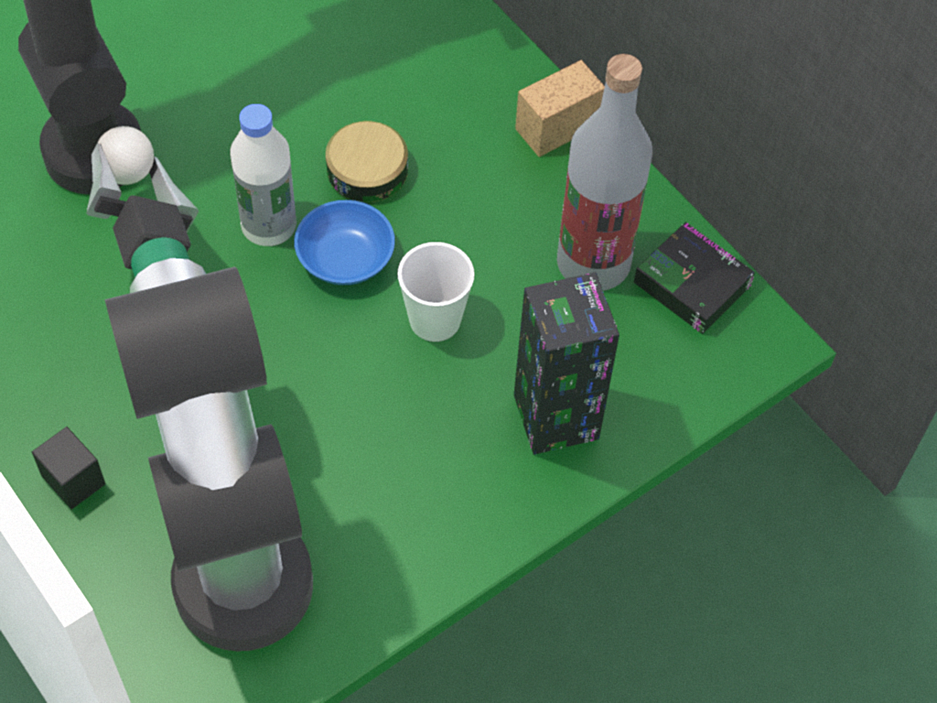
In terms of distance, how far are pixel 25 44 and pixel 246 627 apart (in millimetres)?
612

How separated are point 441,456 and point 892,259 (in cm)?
66.4

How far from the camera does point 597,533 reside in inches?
90.13

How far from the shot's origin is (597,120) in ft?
5.190

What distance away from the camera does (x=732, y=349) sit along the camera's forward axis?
5.683 feet

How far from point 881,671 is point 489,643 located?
1.628 ft

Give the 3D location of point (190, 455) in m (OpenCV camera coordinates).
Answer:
(-0.218, 0.081, 1.369)

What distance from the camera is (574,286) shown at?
1533 millimetres

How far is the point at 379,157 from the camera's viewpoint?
1.798 meters

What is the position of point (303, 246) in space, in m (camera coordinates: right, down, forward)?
(-0.167, -0.106, 1.762)

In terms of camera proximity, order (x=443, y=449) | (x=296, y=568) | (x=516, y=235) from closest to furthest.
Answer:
(x=296, y=568) < (x=443, y=449) < (x=516, y=235)

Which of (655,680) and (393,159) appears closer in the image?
(393,159)

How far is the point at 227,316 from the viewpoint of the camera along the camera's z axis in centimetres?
132.0

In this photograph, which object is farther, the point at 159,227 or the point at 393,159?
the point at 393,159

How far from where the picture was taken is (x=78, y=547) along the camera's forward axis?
160.4 cm

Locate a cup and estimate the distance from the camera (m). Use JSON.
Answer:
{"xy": [436, 284], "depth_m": 1.731}

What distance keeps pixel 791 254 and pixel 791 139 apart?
18.9 centimetres

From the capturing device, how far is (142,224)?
1.604 metres
